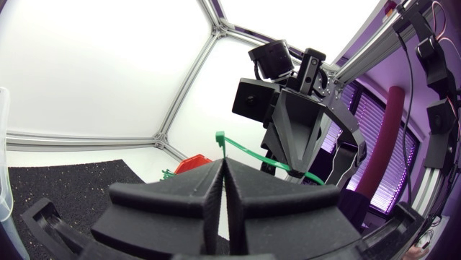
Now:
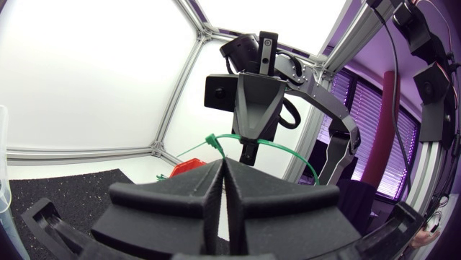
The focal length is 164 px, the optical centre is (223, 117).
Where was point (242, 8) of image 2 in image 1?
[262, 9]
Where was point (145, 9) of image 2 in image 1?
out of view
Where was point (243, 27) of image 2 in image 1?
[260, 28]
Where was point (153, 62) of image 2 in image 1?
[165, 53]
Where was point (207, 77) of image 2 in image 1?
[240, 83]
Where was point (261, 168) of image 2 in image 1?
hidden
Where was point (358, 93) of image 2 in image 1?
[362, 104]
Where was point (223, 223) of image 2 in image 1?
[223, 223]
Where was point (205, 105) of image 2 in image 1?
[233, 111]
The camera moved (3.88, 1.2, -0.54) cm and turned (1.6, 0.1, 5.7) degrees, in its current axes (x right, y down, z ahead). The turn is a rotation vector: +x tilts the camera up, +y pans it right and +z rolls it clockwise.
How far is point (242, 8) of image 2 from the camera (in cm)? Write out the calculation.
In image 1: (262, 9)
Lens distortion: too large to triangulate
Estimated depth: about 57.6 cm
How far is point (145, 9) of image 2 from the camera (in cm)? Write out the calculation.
In image 1: out of view, so can't triangulate
Estimated depth: about 48.7 cm
